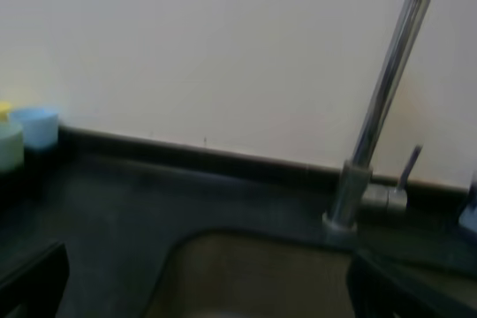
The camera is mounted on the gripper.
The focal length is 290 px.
Gripper-to-metal sink basin near (236, 275) alignment offset, please. Use a full sentence.
Answer:
Lining up the fingers on the metal sink basin near (236, 275) means moving them 2.5 centimeters to the right and 18.7 centimeters down.
Give the along-axis distance from the fingertip plane to the metal sink basin near (236, 275). Use a full sentence.
Answer:
Projected onto the approach axis, the distance from the fingertips to the metal sink basin near (236, 275) comes to 14.9 centimeters.
